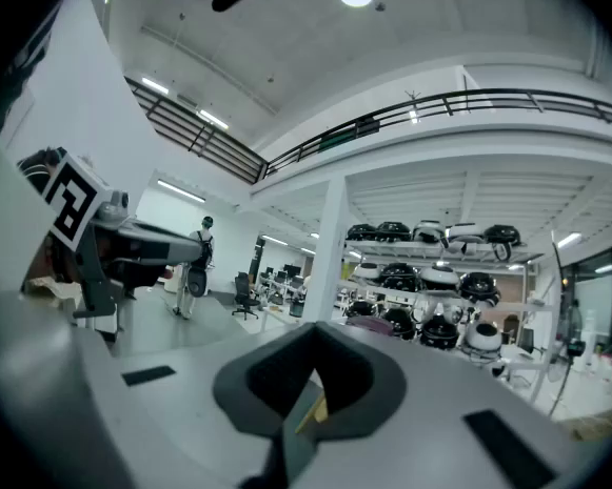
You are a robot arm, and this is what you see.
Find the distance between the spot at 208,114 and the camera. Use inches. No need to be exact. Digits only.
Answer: 162
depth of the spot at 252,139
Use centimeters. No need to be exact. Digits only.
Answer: 514
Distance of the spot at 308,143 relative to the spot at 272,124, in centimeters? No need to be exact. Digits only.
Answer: 249
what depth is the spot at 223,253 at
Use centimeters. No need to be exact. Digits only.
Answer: 436
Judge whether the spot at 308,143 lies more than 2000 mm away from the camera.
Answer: Yes
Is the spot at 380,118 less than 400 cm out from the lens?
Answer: Yes
